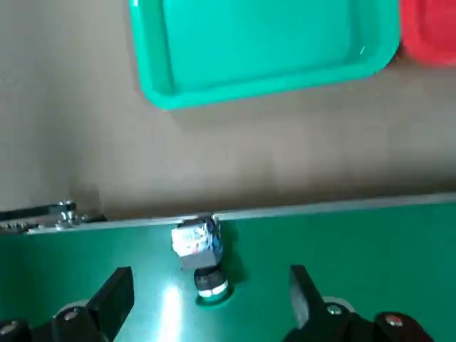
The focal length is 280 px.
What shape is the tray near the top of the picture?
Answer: Rectangular with rounded corners
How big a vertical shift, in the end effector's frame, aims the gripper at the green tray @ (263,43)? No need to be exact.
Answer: It's 179 mm up.
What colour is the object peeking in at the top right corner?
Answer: It is red.
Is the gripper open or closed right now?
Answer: Open
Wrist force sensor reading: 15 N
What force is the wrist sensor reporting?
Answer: 15 N
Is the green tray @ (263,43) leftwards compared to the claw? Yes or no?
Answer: no
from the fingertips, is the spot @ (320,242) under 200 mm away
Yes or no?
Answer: yes
